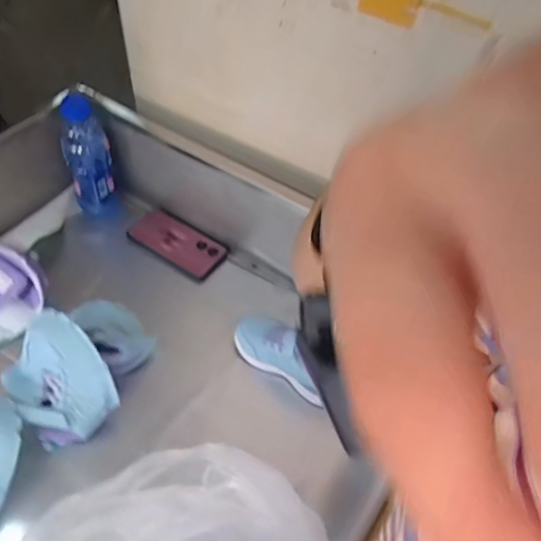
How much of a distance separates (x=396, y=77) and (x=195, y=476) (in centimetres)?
50.9

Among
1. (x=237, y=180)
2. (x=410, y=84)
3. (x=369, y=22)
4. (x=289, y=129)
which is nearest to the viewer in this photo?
(x=369, y=22)

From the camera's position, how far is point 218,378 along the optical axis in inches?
25.82

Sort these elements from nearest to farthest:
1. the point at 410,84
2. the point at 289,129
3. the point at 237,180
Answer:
the point at 410,84 → the point at 237,180 → the point at 289,129

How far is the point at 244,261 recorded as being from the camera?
0.816 metres

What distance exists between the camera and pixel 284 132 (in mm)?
748

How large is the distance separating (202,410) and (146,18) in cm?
53.9

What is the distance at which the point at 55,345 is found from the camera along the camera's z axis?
1.868 feet

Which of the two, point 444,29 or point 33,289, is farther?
point 33,289

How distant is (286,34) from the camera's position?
22.93 inches

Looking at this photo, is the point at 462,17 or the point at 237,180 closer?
the point at 462,17

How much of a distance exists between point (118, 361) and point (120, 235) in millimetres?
267

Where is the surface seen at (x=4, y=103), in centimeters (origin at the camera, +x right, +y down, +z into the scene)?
(-64.6, -40.5, 115.5)

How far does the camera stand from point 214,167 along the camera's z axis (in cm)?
67.4

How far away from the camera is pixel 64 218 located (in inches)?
32.13

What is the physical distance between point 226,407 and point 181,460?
106 millimetres

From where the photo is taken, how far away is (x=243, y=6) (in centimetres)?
58.0

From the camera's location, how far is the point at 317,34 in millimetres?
555

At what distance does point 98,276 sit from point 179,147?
0.859 feet

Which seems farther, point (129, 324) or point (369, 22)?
point (129, 324)

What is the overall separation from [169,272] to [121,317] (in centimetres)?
12.4

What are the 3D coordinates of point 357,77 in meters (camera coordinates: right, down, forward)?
(0.105, -0.233, 0.588)

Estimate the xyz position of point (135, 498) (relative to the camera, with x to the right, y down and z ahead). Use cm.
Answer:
(-15.0, 25.4, 52.2)
